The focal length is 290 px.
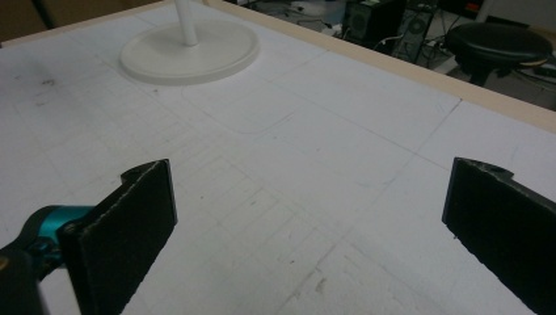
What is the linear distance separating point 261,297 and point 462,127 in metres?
0.27

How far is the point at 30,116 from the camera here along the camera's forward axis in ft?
1.08

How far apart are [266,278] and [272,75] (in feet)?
0.91

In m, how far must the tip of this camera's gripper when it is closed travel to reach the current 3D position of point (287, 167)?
0.15

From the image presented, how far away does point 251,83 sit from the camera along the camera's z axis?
37.6cm

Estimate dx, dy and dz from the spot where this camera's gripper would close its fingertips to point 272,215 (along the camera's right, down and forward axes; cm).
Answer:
(-1.3, 4.0, 11.6)

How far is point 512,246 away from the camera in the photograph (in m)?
0.07

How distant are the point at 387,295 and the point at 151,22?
1.931ft

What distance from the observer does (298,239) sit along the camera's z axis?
0.21m

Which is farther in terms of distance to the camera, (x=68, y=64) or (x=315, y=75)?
(x=68, y=64)

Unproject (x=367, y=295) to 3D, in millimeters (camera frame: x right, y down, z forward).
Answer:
(58, 89, 183)

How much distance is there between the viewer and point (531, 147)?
0.28 m

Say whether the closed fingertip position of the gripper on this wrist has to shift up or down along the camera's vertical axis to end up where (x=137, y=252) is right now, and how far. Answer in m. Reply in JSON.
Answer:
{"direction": "down", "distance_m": 0.017}

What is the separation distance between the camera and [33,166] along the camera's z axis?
0.27m

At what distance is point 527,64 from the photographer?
0.86 m

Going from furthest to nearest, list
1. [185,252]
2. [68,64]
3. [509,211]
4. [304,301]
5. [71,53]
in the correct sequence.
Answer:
[71,53]
[68,64]
[185,252]
[304,301]
[509,211]

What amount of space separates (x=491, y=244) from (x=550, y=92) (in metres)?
2.03

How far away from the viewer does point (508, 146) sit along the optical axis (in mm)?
281

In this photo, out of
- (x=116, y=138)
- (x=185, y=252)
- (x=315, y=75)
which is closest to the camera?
(x=185, y=252)

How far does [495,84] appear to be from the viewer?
1580mm

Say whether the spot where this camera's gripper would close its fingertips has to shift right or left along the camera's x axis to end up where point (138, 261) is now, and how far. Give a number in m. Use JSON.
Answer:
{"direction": "left", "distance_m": 0.043}

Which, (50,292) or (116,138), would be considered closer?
(50,292)

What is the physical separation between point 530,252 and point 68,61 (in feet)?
1.81

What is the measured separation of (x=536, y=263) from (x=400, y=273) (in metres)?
0.14

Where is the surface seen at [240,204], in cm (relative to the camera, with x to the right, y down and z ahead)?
(-3.1, 3.9, 23.7)

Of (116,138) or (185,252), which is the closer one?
(185,252)

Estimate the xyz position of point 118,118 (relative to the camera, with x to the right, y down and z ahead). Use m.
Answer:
(-0.182, -0.044, 0.325)
